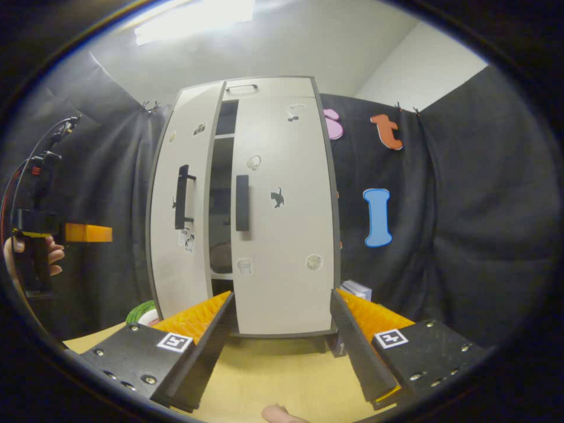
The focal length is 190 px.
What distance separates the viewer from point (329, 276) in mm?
422

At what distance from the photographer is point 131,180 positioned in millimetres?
676

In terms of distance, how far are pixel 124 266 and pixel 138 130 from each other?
809 mm

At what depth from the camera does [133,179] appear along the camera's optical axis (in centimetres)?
68.8

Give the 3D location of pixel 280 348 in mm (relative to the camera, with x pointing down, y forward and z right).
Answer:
(486, 444, -4)

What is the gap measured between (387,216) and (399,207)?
98 millimetres

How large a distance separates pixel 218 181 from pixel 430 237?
1145 millimetres

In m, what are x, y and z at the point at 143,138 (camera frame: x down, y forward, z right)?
(-0.462, 0.749, -0.755)

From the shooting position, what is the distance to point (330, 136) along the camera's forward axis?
0.848 meters

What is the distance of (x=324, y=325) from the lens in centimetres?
40.1

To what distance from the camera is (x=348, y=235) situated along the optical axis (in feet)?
2.646

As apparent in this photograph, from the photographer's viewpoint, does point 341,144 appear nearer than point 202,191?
No

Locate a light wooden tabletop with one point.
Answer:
(280, 376)

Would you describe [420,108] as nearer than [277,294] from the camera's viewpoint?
No

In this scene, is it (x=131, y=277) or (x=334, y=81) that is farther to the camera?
(x=334, y=81)

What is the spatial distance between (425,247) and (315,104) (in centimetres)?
96.4

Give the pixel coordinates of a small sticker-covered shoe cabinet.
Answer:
(280, 235)

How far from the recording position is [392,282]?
790 mm

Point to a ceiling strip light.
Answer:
(194, 20)

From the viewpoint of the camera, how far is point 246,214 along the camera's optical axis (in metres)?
0.398
